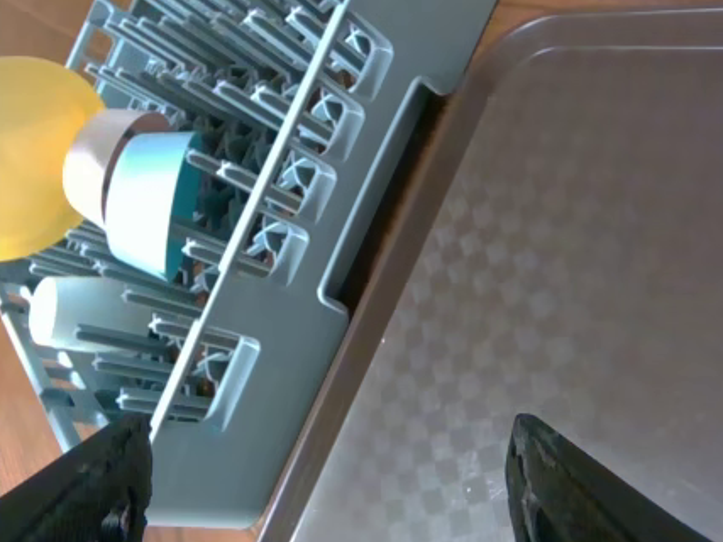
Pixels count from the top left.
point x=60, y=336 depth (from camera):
0.430 m
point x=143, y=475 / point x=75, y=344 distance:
0.399 m
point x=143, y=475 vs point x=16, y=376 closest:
Point x=143, y=475
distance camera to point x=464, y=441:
0.285 m
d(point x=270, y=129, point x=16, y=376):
0.546 m
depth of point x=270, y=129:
0.449 m
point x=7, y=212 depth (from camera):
0.429 m
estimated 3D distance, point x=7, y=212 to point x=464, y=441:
0.395 m
